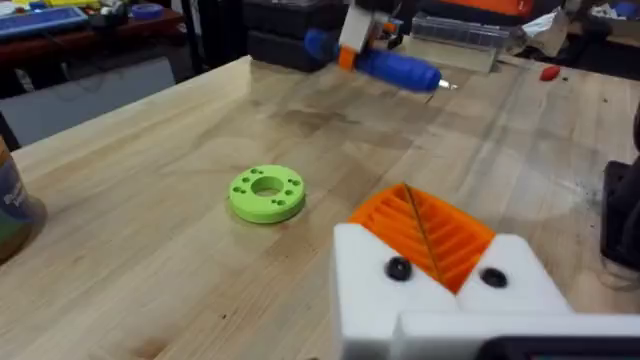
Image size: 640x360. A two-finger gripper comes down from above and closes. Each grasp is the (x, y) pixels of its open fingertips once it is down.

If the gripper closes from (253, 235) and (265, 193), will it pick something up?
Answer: Yes

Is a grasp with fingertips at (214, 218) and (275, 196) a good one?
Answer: Yes

